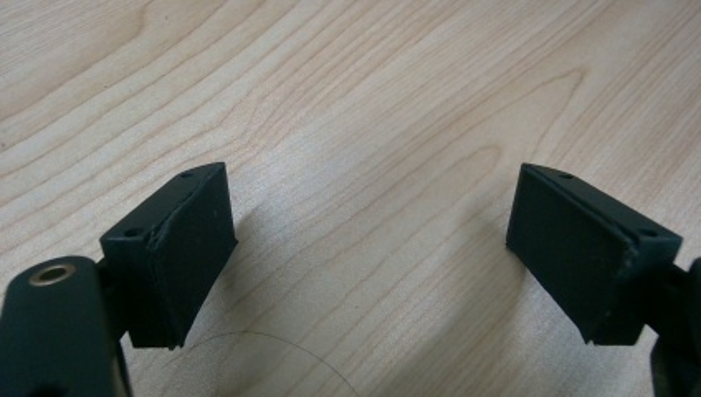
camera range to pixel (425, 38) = 14 centimetres
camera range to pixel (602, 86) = 13 centimetres
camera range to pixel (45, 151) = 11 centimetres
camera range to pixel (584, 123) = 12 centimetres
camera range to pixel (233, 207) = 11 centimetres
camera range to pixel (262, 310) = 10 centimetres
